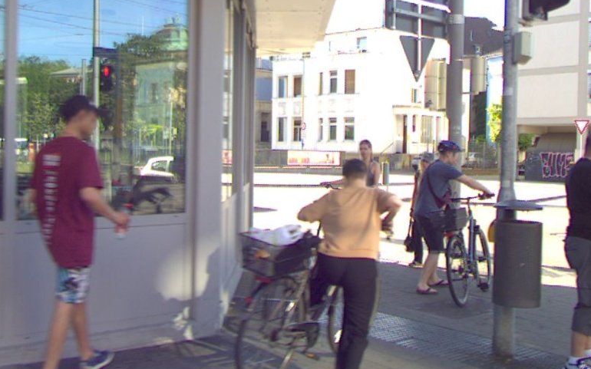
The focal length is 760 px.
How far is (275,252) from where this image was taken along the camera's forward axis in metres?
4.48

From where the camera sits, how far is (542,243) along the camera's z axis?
564 centimetres

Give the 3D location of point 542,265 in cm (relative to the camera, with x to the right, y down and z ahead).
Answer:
(173, 55, 561)

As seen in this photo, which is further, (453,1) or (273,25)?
(453,1)

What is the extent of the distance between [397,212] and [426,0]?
857cm

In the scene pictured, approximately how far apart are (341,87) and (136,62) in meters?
18.4

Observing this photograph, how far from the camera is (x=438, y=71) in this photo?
1328 centimetres

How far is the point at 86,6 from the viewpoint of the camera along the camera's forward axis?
11.5 m

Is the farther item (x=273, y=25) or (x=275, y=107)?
(x=275, y=107)

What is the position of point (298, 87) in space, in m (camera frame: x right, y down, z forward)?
(0.13, -8.41, 68.30)

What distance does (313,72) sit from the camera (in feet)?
211

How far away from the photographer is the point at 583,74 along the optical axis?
159ft

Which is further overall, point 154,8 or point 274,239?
point 154,8

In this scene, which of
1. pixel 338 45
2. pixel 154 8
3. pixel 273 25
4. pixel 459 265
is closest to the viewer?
pixel 154 8

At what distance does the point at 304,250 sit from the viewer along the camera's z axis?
4.71 meters

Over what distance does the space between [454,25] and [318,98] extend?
168 ft

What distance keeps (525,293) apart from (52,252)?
5.98 meters

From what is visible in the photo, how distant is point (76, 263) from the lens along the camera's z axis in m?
4.37

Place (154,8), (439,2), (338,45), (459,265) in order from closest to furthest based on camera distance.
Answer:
(154,8)
(459,265)
(439,2)
(338,45)

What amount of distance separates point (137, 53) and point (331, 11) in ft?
189

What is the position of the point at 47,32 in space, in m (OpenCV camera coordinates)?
(-4.52, -2.66, 13.40)

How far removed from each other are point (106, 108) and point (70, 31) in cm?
993

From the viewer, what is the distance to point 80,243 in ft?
14.3
